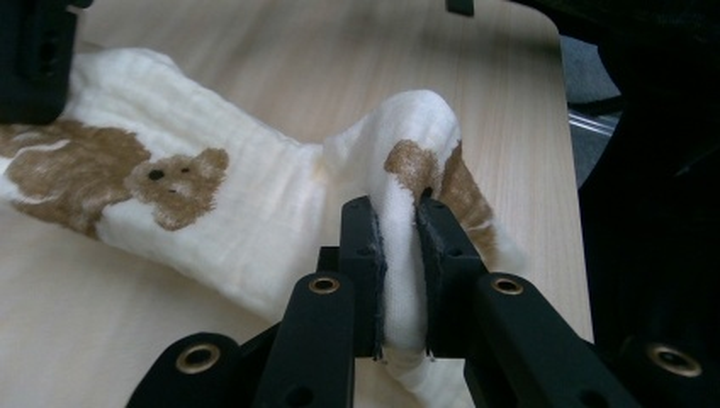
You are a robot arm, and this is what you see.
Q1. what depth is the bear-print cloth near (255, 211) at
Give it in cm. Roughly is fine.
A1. 11 cm

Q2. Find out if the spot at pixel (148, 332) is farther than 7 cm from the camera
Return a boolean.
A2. True

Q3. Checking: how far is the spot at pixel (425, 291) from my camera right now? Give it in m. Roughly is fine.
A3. 0.09 m

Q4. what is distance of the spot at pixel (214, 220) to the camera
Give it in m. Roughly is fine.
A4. 0.10 m

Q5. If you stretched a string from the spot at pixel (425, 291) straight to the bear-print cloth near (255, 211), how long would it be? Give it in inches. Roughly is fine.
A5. 2 in

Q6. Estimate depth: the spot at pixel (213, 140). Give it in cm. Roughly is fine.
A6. 13 cm

